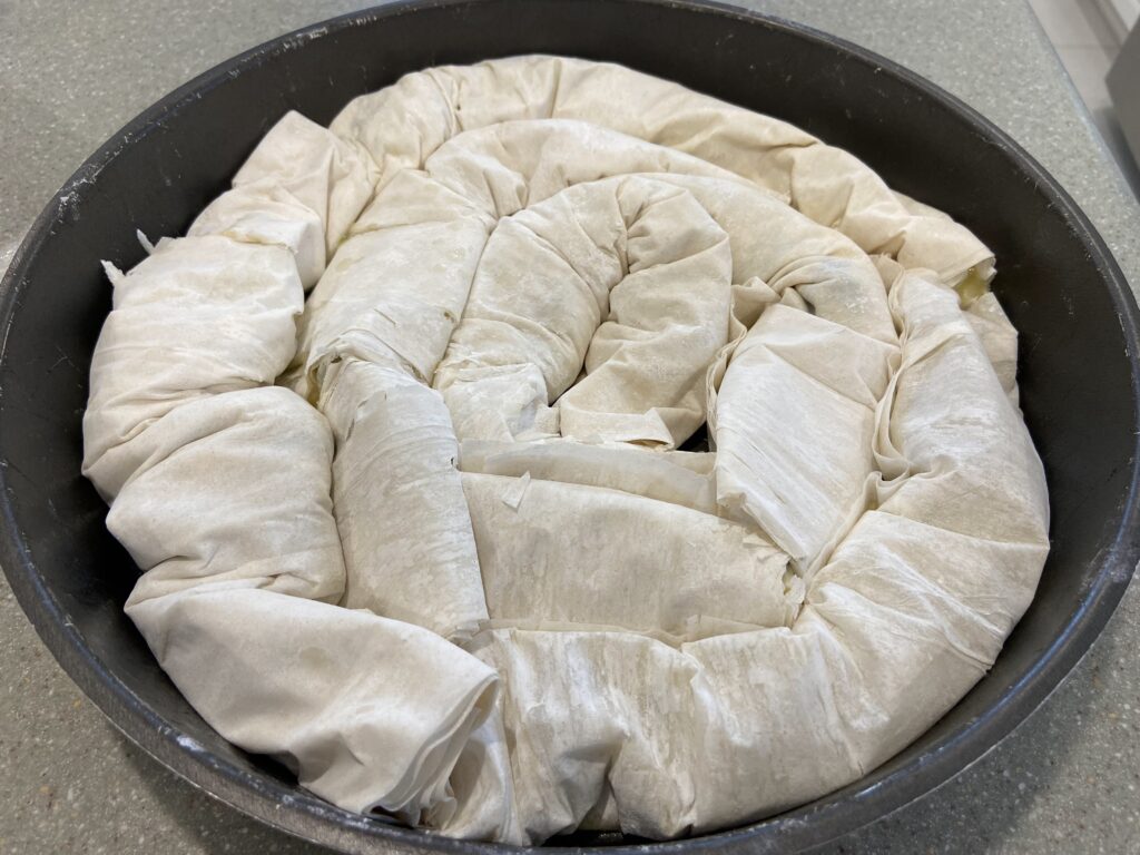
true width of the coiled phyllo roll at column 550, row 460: 26.0 cm
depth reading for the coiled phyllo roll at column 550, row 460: 40.0 cm
